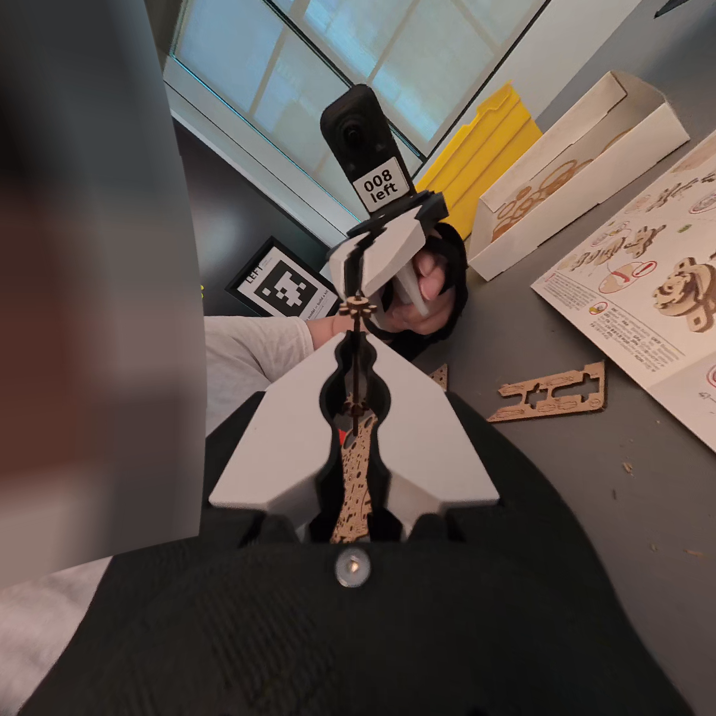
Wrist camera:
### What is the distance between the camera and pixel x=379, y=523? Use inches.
8.8 in

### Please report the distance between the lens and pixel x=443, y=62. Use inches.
84.3 in

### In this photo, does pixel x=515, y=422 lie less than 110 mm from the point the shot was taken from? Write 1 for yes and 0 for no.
0

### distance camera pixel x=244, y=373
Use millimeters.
397 mm

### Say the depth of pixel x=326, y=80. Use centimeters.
230.2 cm

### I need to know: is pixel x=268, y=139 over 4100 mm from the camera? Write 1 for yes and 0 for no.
0

